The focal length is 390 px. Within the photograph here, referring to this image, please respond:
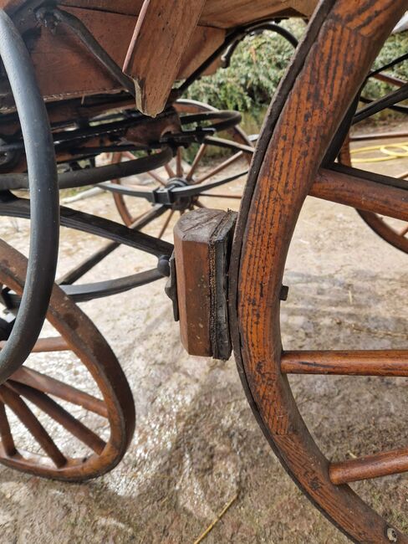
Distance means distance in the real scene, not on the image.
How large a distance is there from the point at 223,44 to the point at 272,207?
799mm

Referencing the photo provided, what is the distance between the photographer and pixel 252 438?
0.98 metres

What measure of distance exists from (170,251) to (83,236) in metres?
1.72

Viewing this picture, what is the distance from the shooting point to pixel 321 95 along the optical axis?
0.33 m

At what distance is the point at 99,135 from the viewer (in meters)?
1.06

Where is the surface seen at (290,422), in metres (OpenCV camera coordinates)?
(0.11, 0.20, 0.51)

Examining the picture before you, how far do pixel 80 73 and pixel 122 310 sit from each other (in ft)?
3.41

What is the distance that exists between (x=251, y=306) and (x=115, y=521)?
68 cm

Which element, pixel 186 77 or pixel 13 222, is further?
pixel 13 222

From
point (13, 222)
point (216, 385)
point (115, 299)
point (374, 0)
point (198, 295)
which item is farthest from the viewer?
point (13, 222)

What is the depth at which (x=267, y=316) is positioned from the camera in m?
0.44

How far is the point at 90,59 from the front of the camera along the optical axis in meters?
0.67

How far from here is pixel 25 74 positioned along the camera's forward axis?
44cm

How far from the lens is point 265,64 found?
3.68 metres

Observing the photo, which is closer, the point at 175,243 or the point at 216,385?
the point at 175,243

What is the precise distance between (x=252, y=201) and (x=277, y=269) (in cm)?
8

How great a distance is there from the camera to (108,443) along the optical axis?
800 mm

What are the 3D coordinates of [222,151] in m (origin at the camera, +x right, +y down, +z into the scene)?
(0.19, -1.21, 3.94)

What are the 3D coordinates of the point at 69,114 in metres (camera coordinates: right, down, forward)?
(-0.33, -0.38, 0.95)

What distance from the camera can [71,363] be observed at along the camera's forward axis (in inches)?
52.4

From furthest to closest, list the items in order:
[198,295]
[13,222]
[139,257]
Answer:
[13,222] → [139,257] → [198,295]

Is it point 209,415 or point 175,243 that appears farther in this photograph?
point 209,415

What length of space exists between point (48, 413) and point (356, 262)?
1.32m
